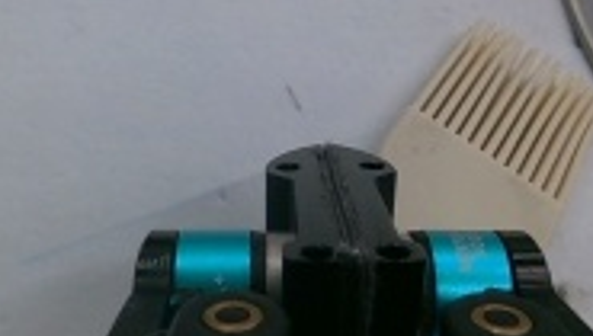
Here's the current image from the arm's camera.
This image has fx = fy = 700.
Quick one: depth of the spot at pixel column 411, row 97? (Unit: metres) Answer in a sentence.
The distance between the lens and the spot at pixel column 411, row 97 is 0.132 m.

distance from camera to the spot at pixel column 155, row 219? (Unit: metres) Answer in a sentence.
The spot at pixel column 155, row 219 is at a depth of 0.110 m.

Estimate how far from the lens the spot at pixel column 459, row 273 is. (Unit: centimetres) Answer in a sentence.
Looking through the camera, the spot at pixel column 459, row 273 is about 7.7 cm away.

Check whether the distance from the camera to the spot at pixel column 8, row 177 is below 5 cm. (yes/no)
No

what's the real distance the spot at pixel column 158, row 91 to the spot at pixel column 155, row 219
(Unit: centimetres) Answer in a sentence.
Between the spot at pixel column 158, row 91 and the spot at pixel column 155, row 219, the distance is 2.5 cm.

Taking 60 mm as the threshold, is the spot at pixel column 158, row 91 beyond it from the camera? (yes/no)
Yes

